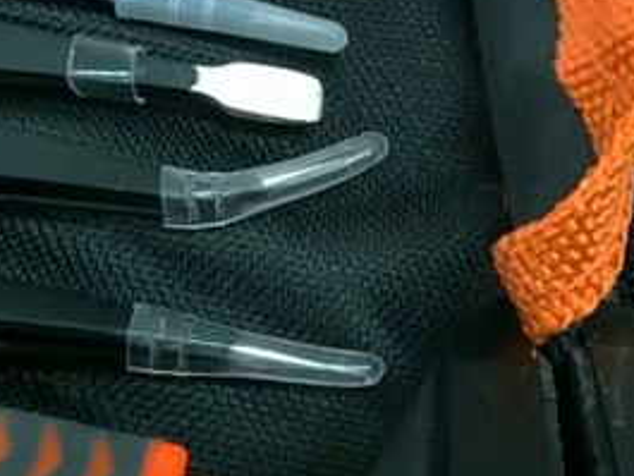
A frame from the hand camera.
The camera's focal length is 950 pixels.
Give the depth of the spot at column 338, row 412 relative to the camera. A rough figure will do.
4 in
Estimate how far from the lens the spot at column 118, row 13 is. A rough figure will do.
4 in
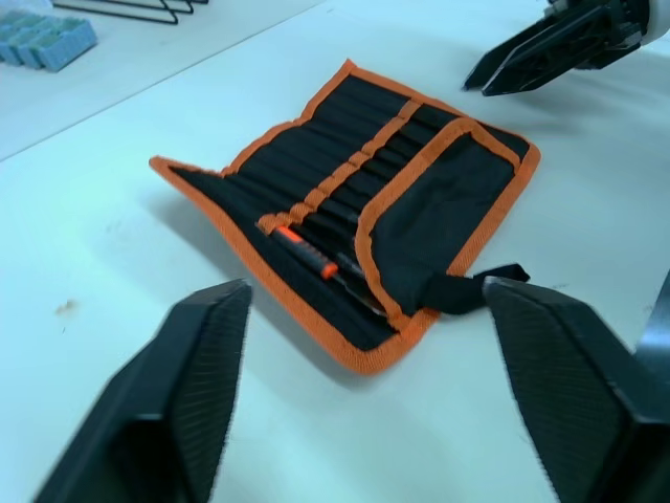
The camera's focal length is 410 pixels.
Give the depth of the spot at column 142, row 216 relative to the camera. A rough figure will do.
9 in
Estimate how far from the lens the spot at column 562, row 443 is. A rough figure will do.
3 in
